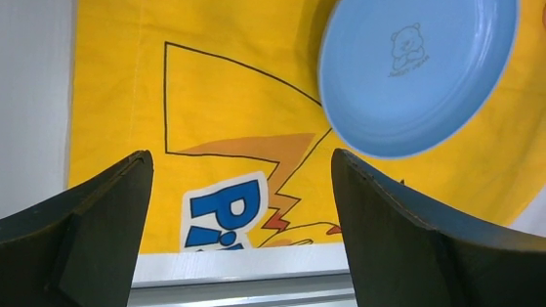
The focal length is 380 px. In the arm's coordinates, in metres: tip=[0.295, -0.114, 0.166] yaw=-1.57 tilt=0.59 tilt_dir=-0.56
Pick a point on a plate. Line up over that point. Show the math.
Plate: pixel (419, 39)
Spot straight below the gripper: (174, 63)
Gap right in the picture ≈ 0.220 m
Gap up in the picture ≈ 0.003 m
Picture right, in the arm's axes = (cos(yaw), sin(yaw)) = (cos(-1.57), sin(-1.57)) = (0.001, -1.000)
Picture up, in the arm's axes = (-sin(yaw), cos(yaw)) = (1.000, 0.001)
Move = gap right × picture right + gap up × picture up = 0.220 × (0.001, -1.000) + 0.003 × (1.000, 0.001) = (0.003, -0.220) m
New position = tip + move = (0.295, -0.114) + (0.003, -0.220) = (0.298, -0.334) m
Length of the move = √(0.003² + (-0.220)²) = 0.220 m
Lined up already (within 0.02 m)? 0.220 ≥ 0.02, so no
